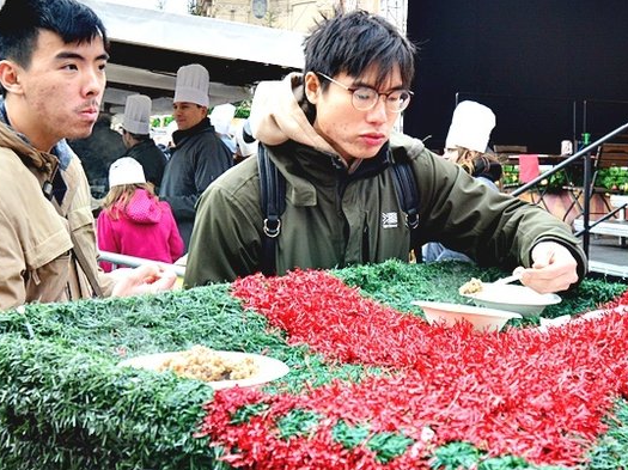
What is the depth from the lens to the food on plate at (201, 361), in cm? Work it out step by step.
Edge pixels: (165, 359), (253, 375)
Actual size across the line of sight: about 13.0 cm
Apparent size = sqrt((253 - 165)^2 + (375 - 359)^2) = 89 px
Focal length: about 860 px
Distance = focal length * actual size / apparent size = 860 * 13.0 / 89 = 125.6 cm
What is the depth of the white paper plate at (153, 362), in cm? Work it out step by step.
Edge pixels: (121, 365), (287, 365)
Actual size across the line of sight: about 24.7 cm
Apparent size = 287 - 121 = 166 px
Distance = focal length * actual size / apparent size = 860 * 24.7 / 166 = 128.0 cm
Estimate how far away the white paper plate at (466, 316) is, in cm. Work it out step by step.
Edge pixels: (413, 302), (517, 317)
Actual size across the line of sight: about 19.5 cm
Apparent size = sqrt((517 - 413)^2 + (317 - 302)^2) = 105 px
Distance = focal length * actual size / apparent size = 860 * 19.5 / 105 = 159.7 cm
